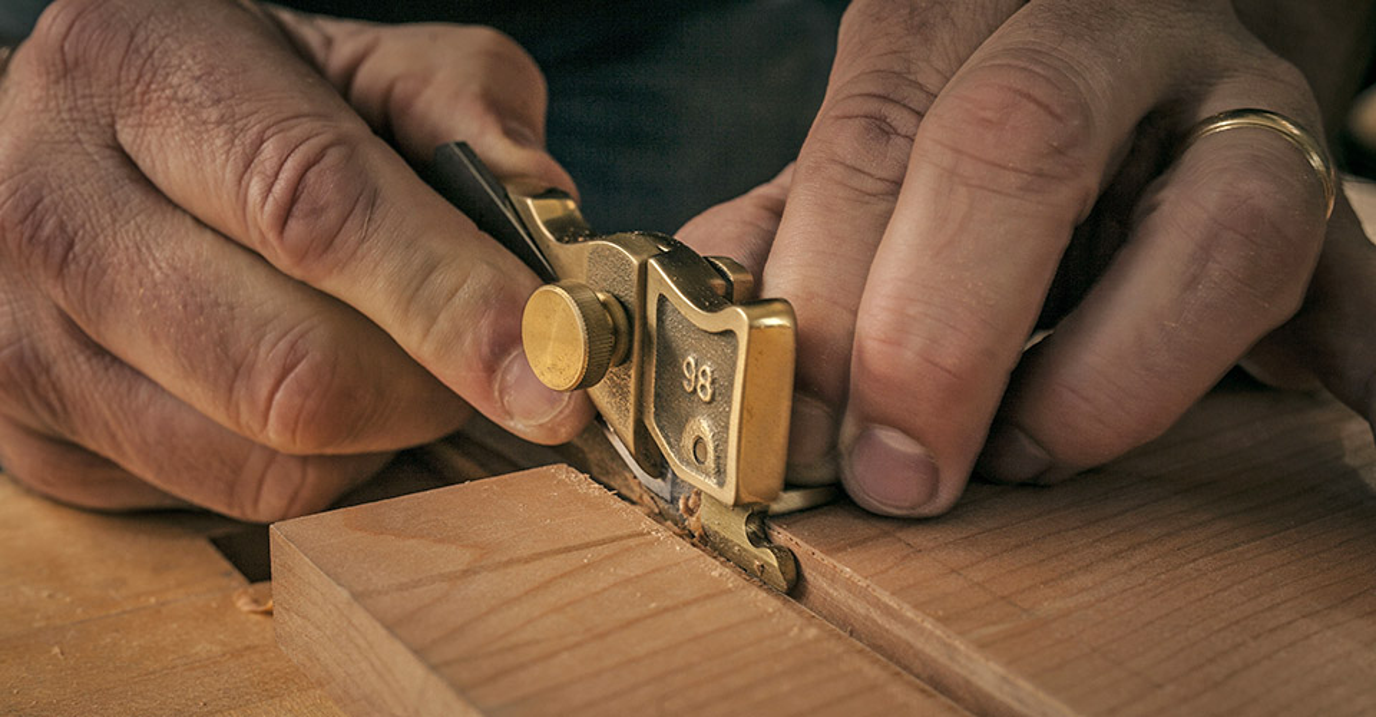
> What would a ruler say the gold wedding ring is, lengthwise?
2.1 cm
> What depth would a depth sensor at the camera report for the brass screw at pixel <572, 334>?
19.6 cm
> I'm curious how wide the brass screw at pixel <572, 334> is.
1.5 cm
